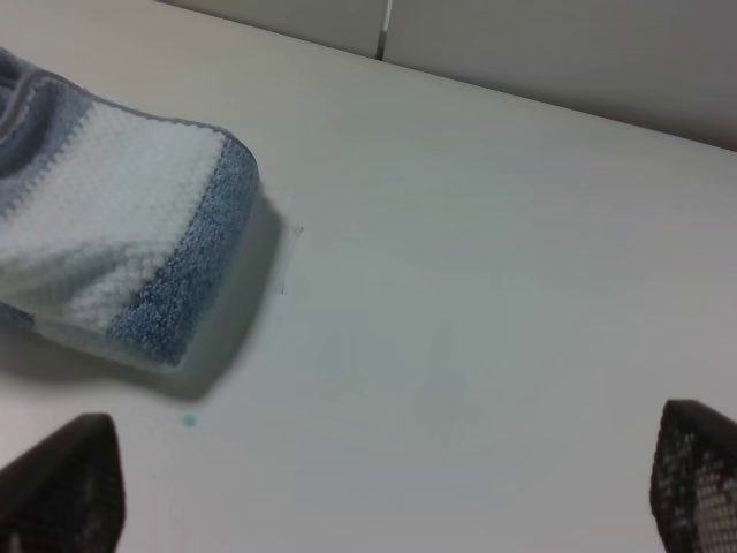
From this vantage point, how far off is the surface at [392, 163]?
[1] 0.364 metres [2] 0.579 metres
2
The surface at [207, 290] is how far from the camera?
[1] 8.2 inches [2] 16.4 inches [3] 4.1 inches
2
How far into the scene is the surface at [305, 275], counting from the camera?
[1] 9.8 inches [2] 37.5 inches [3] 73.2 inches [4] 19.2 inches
4
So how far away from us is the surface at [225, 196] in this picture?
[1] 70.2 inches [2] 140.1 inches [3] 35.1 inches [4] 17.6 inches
4
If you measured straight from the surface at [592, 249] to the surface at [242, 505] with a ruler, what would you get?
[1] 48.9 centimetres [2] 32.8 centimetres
2
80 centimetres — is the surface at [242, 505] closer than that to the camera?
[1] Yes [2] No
1
